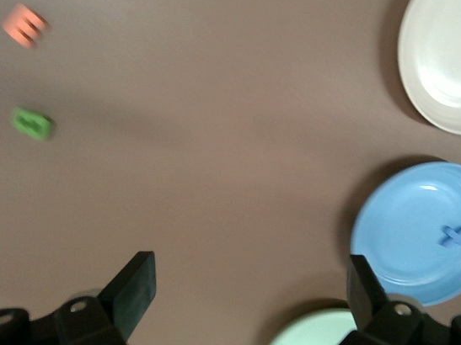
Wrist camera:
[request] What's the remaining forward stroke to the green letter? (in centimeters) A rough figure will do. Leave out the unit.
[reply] 18
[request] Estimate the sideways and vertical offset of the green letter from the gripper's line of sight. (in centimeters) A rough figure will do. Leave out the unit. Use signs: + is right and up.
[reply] (-24, 7)
